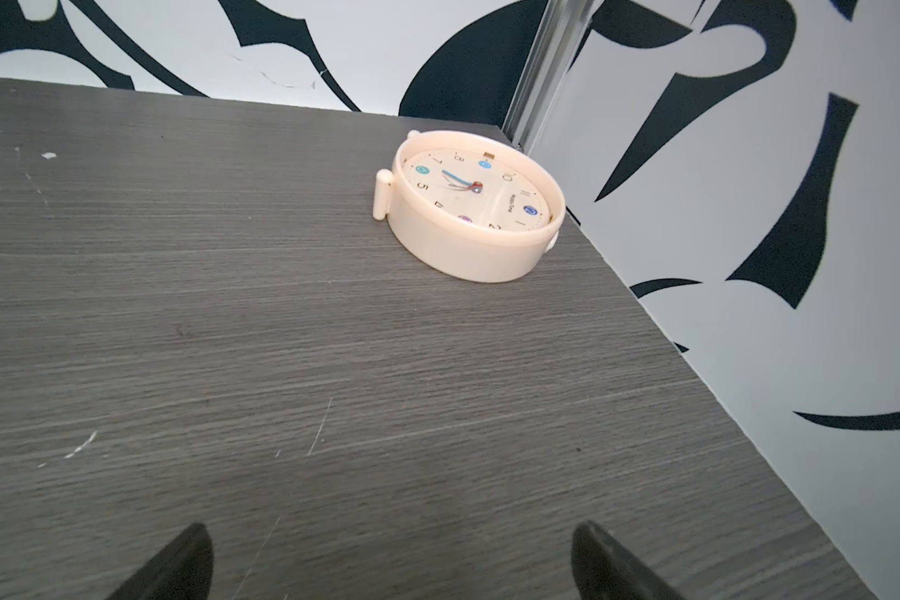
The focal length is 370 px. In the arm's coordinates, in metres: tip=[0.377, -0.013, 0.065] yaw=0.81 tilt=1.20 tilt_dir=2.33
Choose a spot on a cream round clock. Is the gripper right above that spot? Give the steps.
Cream round clock: at (473, 205)
Going straight down, the gripper lands at: (377, 578)
Offset right in the image ~ 0.056 m
Offset up in the image ~ 0.198 m
Image right, in the arm's axes = (cos(yaw), sin(yaw)) = (cos(0.81), sin(0.81)) = (0.689, 0.724)
Image up, in the arm's axes = (-sin(yaw), cos(yaw)) = (-0.724, 0.689)
Move = offset right * image right + offset up * image up = 0.056 * (0.689, 0.724) + 0.198 * (-0.724, 0.689) = (-0.105, 0.177) m
New position = tip + move = (0.377, -0.013) + (-0.105, 0.177) = (0.272, 0.164) m
Distance to move = sqrt((-0.105)**2 + 0.177**2) = 0.206 m
Lined up (within 0.02 m)? 0.206 >= 0.02, so no
